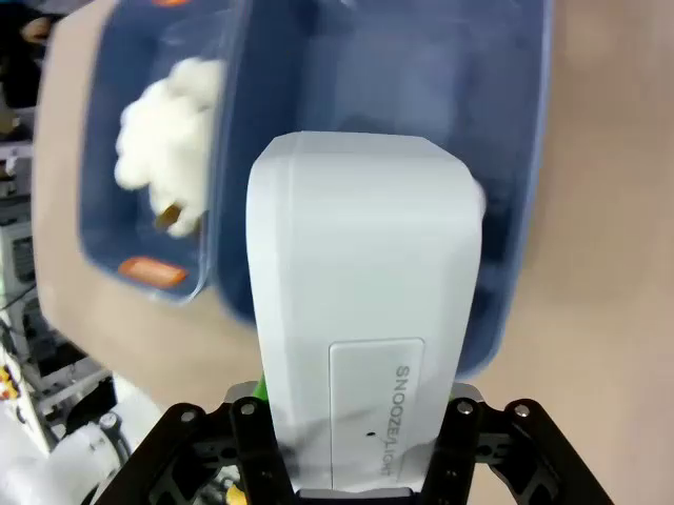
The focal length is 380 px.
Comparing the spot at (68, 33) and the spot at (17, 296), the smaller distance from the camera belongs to the spot at (68, 33).
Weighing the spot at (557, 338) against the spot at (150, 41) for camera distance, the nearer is the spot at (557, 338).
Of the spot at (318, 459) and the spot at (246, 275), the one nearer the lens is the spot at (318, 459).
